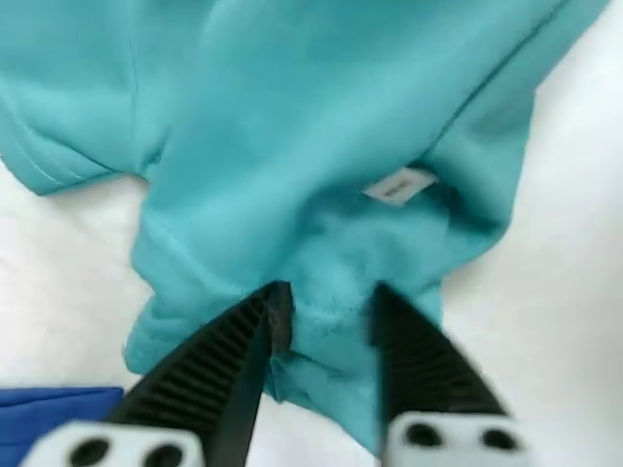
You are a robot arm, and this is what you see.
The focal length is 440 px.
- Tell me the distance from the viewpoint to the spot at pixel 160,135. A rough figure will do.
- about 144 millimeters
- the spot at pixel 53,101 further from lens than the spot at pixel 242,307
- yes
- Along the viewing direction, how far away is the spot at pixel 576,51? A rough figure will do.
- about 134 millimeters
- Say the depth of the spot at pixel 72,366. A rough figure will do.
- about 184 millimeters
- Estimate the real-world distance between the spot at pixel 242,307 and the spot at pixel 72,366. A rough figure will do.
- about 111 millimeters
